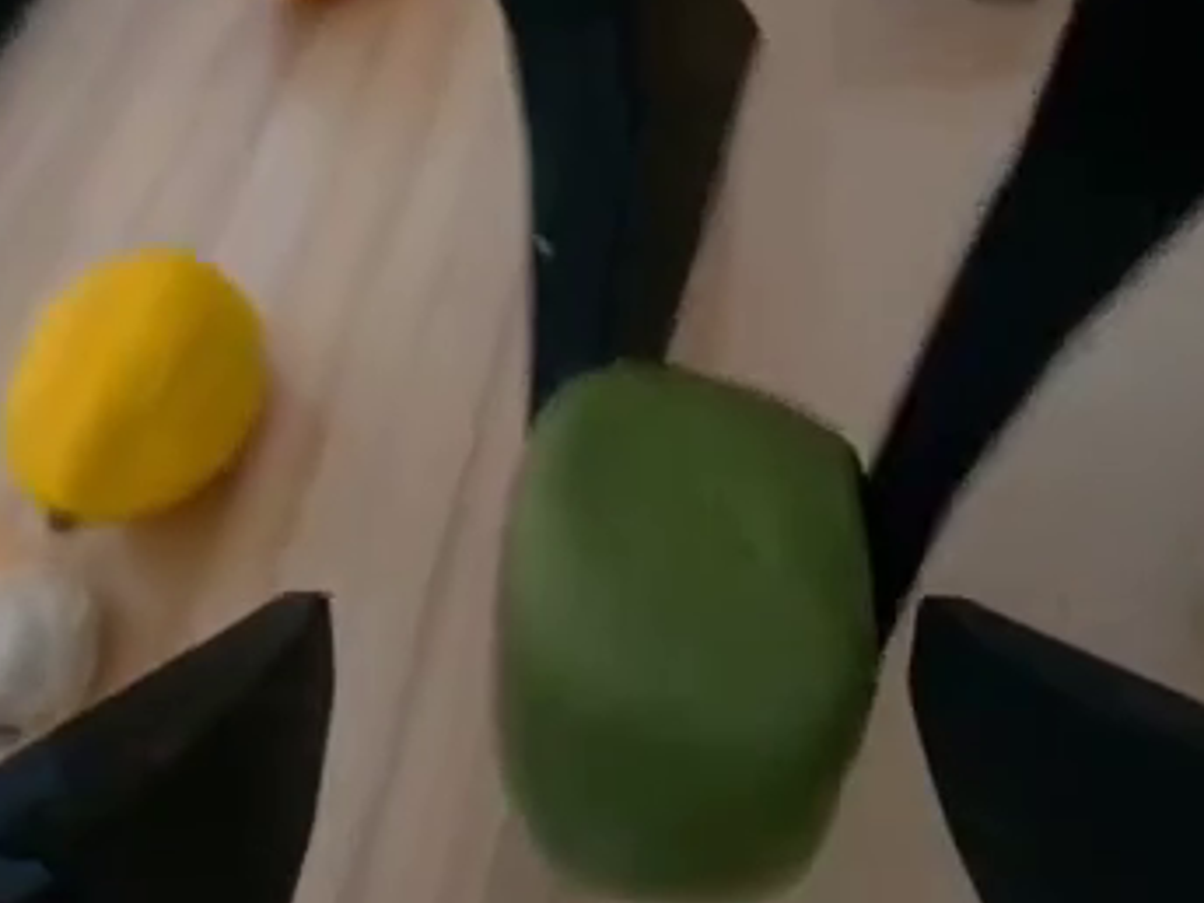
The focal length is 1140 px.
Query: How wide is the yellow fruit at (x=138, y=386) from the gripper's point of view?
Result: ~4.8 cm
